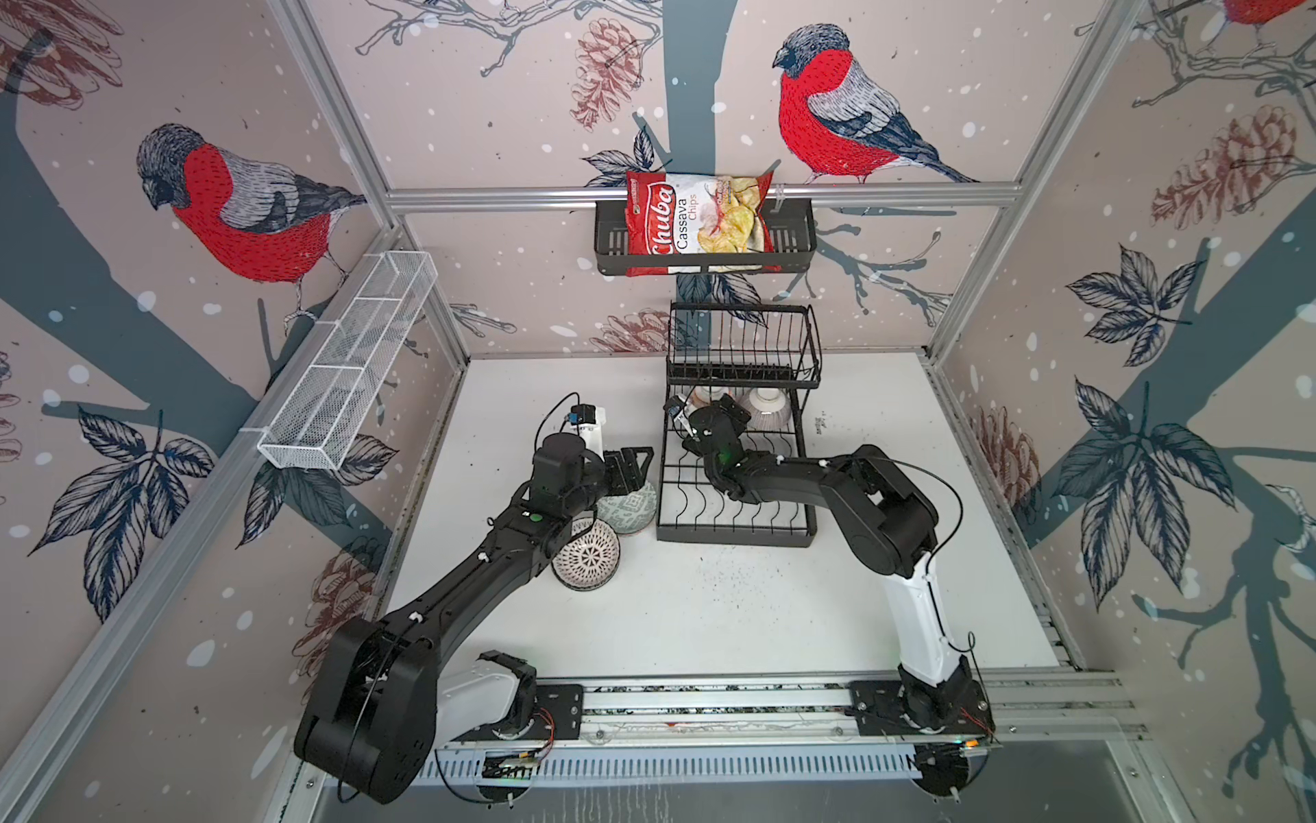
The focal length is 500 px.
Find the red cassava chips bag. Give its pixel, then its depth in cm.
(665, 212), 88.2 cm
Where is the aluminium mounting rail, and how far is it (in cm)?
(1097, 708), 76.0 cm
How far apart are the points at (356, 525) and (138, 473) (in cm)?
37.9
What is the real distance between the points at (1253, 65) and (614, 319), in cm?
104.2
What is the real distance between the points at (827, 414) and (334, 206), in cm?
102.6
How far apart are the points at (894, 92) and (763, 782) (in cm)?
109.3
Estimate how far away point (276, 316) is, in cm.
72.2
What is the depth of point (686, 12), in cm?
76.1
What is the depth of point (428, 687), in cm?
41.8
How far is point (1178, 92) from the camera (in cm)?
65.6
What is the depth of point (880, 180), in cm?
94.7
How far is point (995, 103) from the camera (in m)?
0.850
